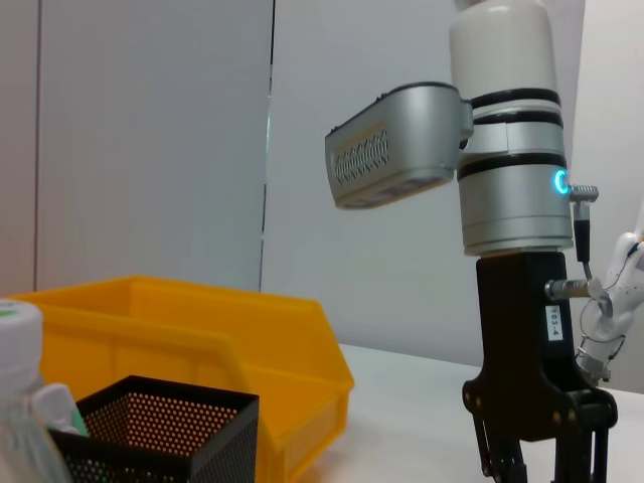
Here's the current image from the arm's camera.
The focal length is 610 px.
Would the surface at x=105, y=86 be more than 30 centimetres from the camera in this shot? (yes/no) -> yes
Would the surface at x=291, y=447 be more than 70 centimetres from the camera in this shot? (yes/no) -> no
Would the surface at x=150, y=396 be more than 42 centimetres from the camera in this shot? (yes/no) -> no
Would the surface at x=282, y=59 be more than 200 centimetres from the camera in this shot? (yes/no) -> no
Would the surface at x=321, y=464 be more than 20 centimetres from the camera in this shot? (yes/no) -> yes
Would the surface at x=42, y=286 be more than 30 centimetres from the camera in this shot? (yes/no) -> yes
